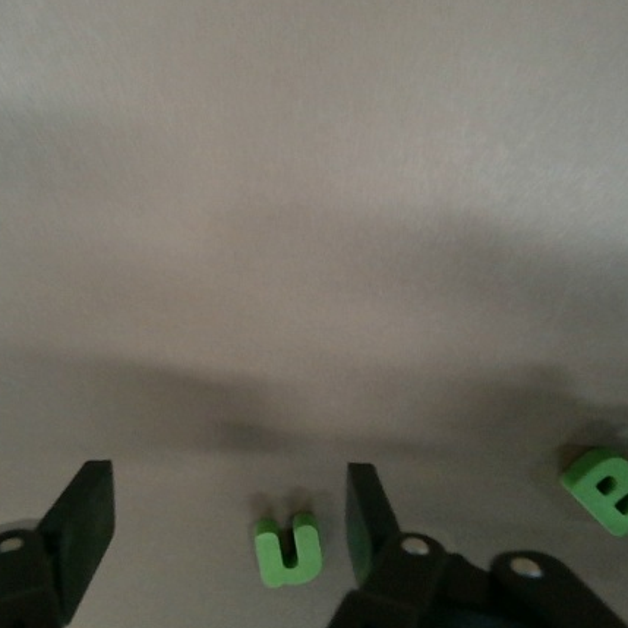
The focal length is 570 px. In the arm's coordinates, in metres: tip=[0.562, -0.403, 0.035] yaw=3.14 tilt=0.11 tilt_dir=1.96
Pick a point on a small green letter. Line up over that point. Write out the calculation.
Small green letter: pixel (621, 498)
Going straight down, the gripper lands at: (229, 446)
Offset right in the picture ≈ 0.145 m
Offset up in the picture ≈ -0.026 m
Picture right, in the arm's axes = (cos(yaw), sin(yaw)) = (cos(3.14), sin(3.14)) = (-1.000, 0.002)
Picture up, in the arm's axes = (-sin(yaw), cos(yaw)) = (-0.002, -1.000)
Move = offset right * picture right + offset up * picture up = 0.145 * (-1.000, 0.002) + (-0.026) * (-0.002, -1.000) = (-0.145, 0.026) m
Goal = tip + move = (0.562, -0.403) + (-0.145, 0.026) = (0.417, -0.377) m
Length of the move = sqrt((-0.145)^2 + 0.026^2) = 0.147 m
Already lined up (within 0.02 m)? 0.147 >= 0.02, so no
